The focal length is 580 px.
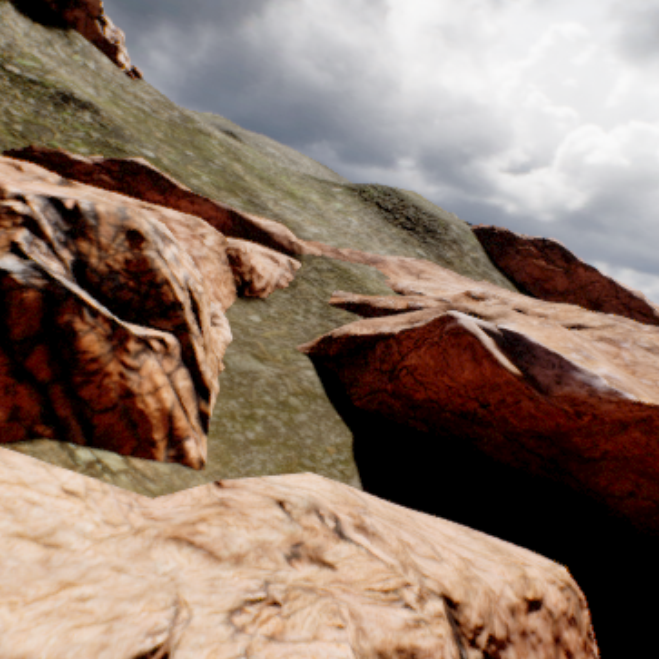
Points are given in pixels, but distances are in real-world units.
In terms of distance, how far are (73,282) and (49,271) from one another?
75 centimetres

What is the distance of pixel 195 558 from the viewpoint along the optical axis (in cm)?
1181

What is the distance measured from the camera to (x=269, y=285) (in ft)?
108

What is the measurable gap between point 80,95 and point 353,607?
48649 mm

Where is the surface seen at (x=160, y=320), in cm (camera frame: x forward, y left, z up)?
(1876, 529, 33)

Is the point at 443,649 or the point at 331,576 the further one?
the point at 331,576

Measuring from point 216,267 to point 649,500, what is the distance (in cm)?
2229

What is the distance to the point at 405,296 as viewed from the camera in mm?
36446

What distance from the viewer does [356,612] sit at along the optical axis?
10976mm

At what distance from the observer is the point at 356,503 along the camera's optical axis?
630 inches

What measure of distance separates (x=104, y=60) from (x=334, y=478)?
194 ft

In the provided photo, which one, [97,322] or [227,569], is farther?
[97,322]

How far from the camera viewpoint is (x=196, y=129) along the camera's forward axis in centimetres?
6022

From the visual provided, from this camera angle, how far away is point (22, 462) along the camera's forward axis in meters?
12.8

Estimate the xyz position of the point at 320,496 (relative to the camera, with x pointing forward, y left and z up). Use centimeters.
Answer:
(1487, 19, -416)

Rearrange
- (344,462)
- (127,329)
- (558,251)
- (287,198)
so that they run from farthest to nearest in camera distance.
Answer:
(558,251), (287,198), (344,462), (127,329)

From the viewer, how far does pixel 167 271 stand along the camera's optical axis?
777 inches

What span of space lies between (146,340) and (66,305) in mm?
2692

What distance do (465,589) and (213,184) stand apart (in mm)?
39041

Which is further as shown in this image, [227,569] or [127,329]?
[127,329]

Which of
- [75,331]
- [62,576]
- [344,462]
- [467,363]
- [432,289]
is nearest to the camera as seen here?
[62,576]

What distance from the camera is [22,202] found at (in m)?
16.6

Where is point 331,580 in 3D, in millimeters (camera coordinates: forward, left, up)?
(11937, -68, -4987)
